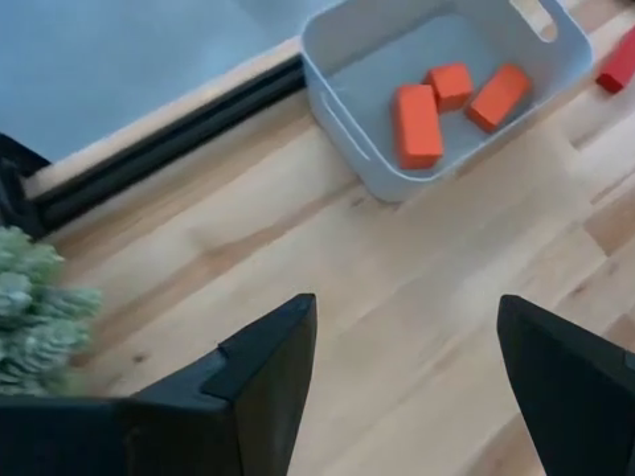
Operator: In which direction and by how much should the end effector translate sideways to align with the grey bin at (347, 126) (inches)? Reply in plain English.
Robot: Lining my fingers up with the grey bin at (347, 126) takes a sideways move of 1.2in to the left.
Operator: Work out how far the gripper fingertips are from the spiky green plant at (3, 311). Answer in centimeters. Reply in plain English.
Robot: The straight-line distance between the gripper tips and the spiky green plant at (3, 311) is 21.3cm.
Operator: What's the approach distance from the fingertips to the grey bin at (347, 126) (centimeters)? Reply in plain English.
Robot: The grey bin at (347, 126) lies ahead of the gripper tips, along the gripper axis, by 21.4cm.
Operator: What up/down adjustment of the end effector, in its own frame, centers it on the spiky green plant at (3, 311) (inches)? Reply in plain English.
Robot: The up/down move of the end effector in its own frame that lines it up with the spiky green plant at (3, 311) is 1.8in down.
